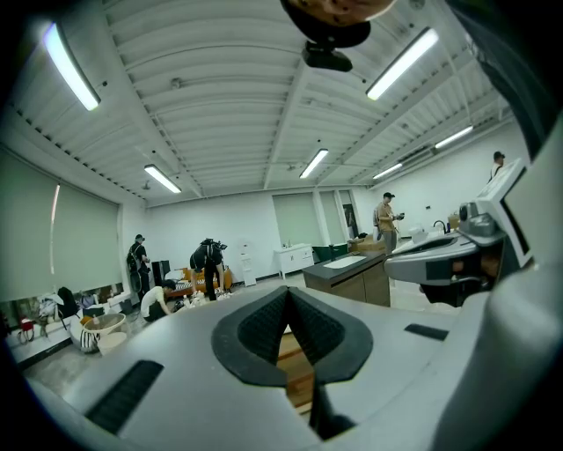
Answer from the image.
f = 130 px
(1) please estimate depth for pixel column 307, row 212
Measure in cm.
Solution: About 451.4 centimeters from the camera.
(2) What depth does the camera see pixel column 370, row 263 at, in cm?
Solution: About 108.1 centimeters from the camera.
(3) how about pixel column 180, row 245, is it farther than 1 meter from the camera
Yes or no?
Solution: yes
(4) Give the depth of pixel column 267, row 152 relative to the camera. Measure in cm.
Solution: 253.7 centimeters from the camera.
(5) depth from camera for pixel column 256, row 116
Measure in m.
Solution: 1.596 meters, roughly.
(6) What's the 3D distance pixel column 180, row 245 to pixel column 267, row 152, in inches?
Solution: It's about 132.6 inches.
